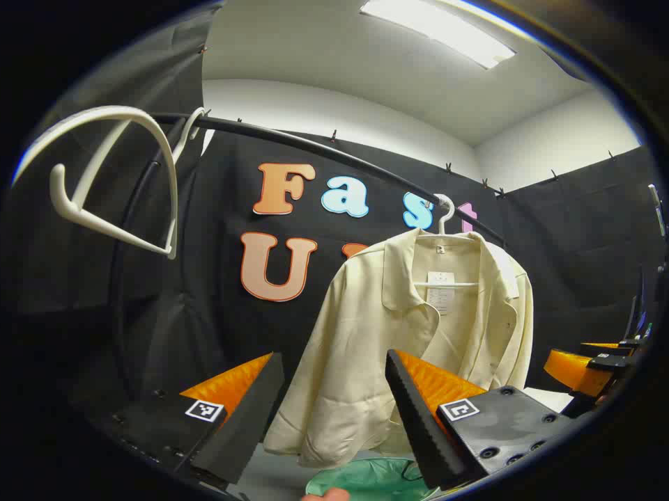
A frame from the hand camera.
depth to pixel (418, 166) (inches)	44.0
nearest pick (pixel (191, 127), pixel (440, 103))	pixel (191, 127)
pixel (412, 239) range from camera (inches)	14.0
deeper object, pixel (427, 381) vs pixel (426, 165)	pixel (426, 165)
